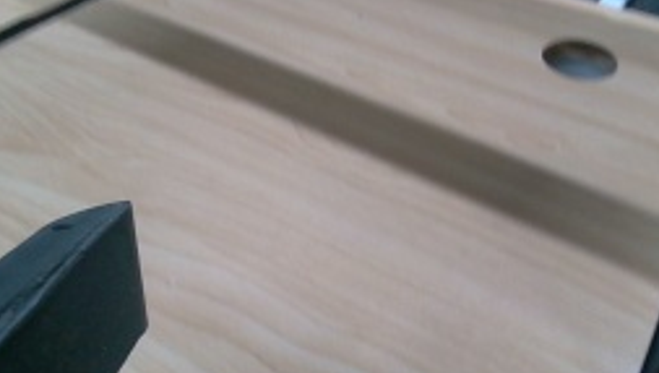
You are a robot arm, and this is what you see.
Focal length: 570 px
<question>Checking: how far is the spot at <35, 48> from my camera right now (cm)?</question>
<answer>42.4 cm.</answer>
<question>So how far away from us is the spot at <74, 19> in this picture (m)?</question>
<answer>0.452 m.</answer>
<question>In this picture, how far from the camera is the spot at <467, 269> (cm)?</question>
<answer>27.7 cm.</answer>
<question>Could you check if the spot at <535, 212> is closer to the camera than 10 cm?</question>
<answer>No.</answer>
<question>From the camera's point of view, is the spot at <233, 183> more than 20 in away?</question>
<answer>No.</answer>
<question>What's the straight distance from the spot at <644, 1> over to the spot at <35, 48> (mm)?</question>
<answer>1684 mm.</answer>
